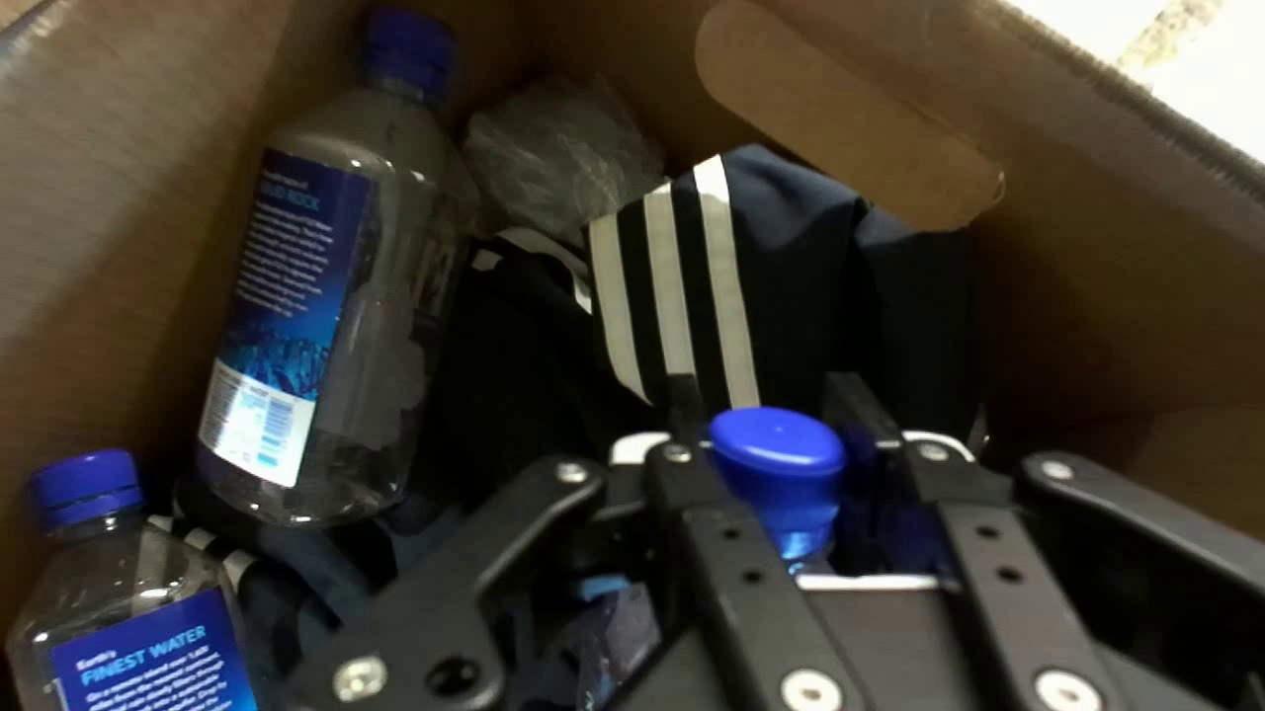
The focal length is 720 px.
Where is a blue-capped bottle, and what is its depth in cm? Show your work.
Pixel: (778, 469)
Endpoints: (744, 409), (833, 528)
Apparent size = sqrt((833 - 744)^2 + (528 - 409)^2) = 149 px
Physical size ≈ 3.1 cm
Distance from the camera = focal length * physical size / apparent size = 720 * 3.1 / 149 = 15.0 cm
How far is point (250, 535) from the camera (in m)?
0.286
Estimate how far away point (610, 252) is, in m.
0.243
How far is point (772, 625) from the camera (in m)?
0.079
